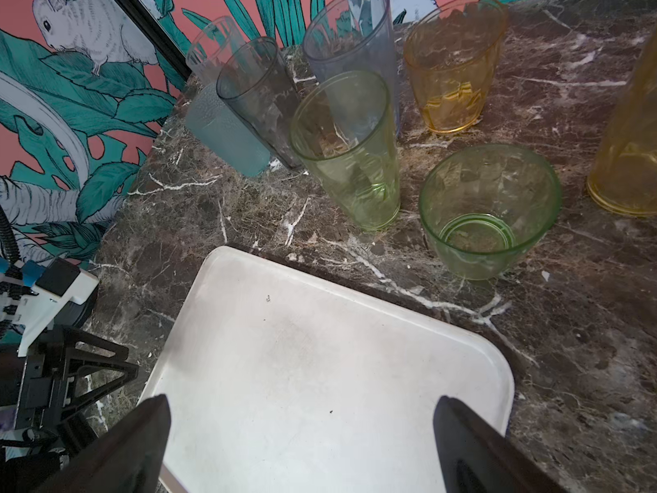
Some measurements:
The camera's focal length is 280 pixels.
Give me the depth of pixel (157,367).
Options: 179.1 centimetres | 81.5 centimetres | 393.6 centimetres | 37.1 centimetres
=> 37.1 centimetres
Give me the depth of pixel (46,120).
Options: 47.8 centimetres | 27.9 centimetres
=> 47.8 centimetres
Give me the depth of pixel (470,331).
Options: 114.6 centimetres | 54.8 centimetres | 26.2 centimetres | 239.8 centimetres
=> 26.2 centimetres
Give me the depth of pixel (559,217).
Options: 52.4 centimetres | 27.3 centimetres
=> 27.3 centimetres
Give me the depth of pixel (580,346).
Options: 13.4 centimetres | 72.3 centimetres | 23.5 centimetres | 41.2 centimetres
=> 23.5 centimetres
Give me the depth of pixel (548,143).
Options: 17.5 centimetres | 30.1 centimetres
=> 30.1 centimetres
